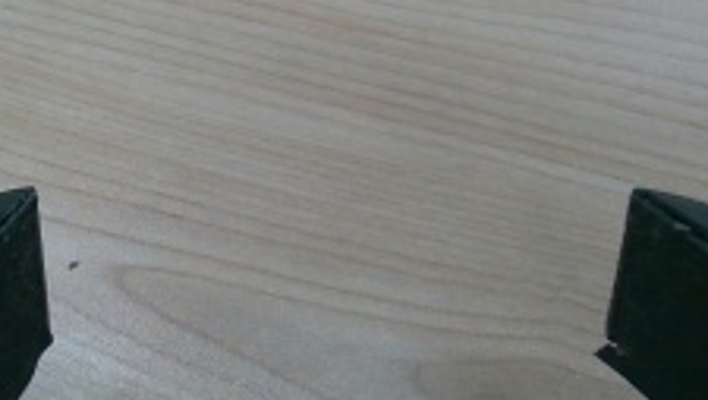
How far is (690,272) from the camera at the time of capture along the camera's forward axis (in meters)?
0.085

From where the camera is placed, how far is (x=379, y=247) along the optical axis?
137 mm

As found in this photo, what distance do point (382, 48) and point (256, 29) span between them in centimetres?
3.1

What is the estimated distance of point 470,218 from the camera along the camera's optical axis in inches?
5.60

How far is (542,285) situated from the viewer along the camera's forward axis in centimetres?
13.6

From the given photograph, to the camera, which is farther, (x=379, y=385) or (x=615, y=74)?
(x=615, y=74)

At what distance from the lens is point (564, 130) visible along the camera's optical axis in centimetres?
15.6

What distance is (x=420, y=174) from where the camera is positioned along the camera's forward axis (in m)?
0.147

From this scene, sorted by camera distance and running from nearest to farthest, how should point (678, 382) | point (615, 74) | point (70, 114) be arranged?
point (678, 382) < point (70, 114) < point (615, 74)

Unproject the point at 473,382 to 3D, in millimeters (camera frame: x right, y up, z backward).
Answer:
(20, -32, -125)

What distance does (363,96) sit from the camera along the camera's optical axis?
156 mm

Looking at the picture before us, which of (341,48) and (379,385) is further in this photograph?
(341,48)

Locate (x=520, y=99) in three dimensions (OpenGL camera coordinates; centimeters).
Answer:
(3.7, 2.3, -16.0)

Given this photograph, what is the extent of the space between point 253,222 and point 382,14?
2.61 inches

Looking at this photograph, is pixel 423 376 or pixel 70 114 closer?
pixel 423 376

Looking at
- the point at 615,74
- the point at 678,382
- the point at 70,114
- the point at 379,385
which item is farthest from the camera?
the point at 615,74

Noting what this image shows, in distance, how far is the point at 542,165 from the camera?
15.1cm

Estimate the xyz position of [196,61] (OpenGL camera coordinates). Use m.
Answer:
(-0.037, 0.033, -0.157)

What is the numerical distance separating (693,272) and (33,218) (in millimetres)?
81

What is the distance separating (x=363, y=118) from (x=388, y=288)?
0.133 ft

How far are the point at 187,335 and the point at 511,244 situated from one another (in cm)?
6.5

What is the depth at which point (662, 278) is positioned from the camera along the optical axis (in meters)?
0.090

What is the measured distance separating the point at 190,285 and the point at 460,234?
2.13 inches
